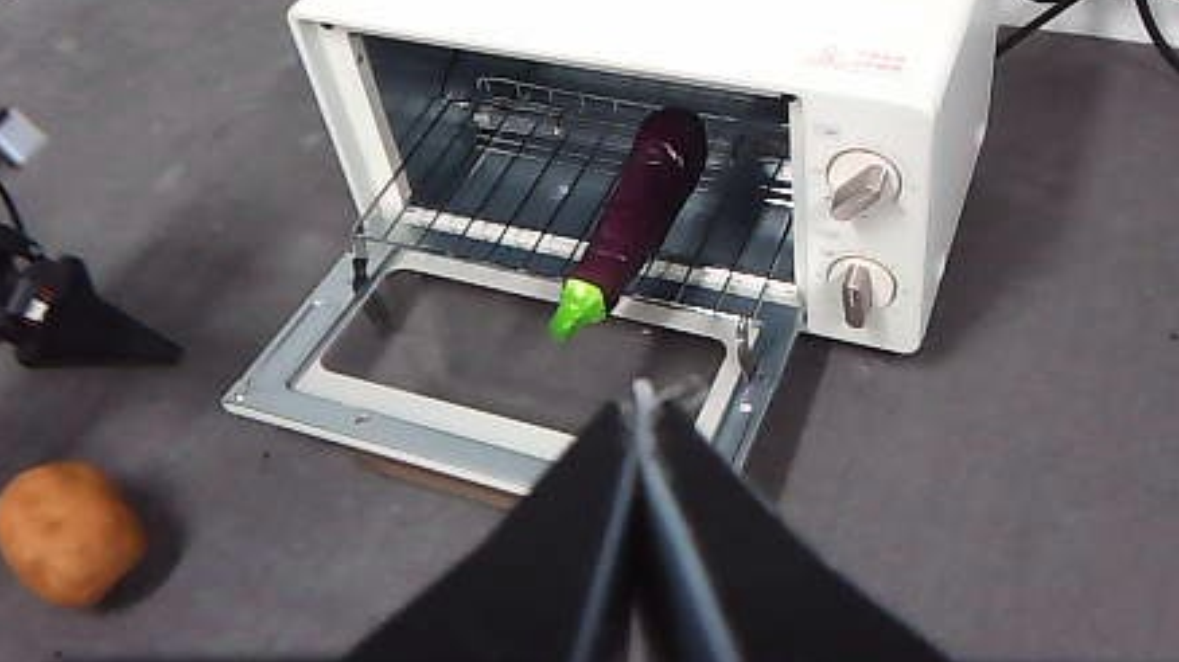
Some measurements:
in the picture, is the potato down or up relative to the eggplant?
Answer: down
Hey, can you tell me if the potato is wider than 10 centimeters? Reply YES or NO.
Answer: NO
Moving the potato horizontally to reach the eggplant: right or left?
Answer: right
